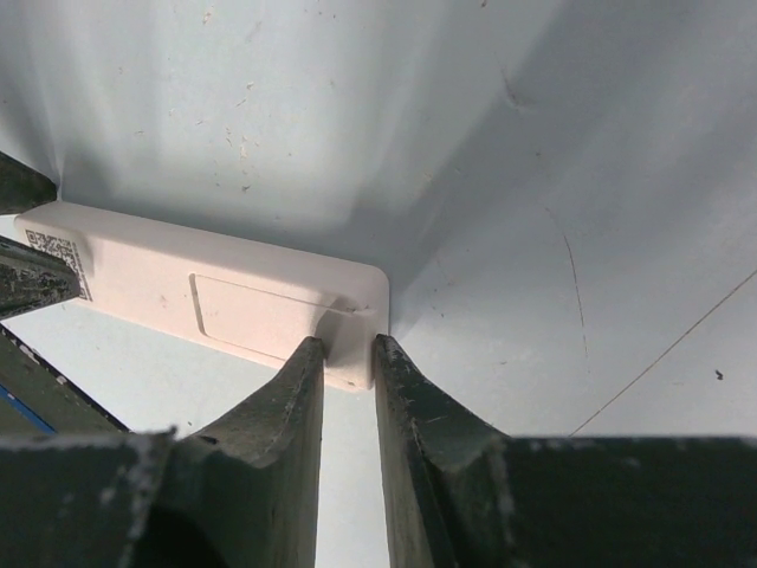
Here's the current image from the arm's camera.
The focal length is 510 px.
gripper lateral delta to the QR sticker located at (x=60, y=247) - 0.106 m left.
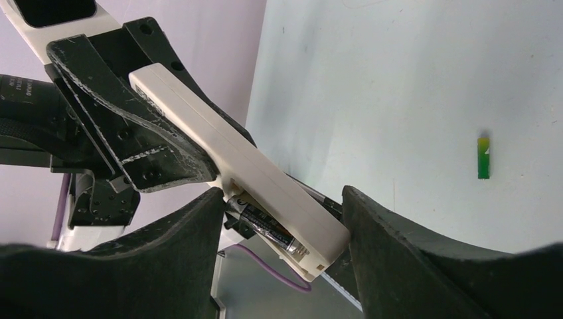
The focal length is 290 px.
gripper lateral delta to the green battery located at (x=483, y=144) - 0.214 m right.
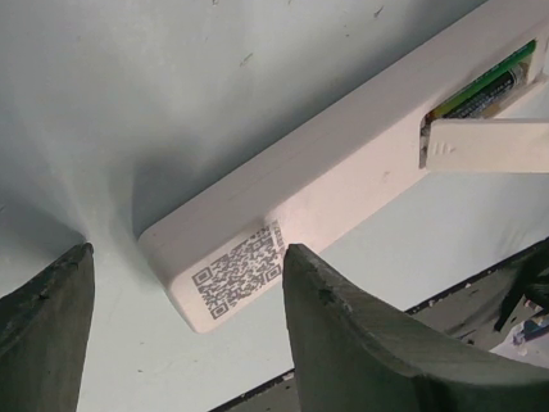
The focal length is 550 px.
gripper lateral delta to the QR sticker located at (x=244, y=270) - 0.016 m right.
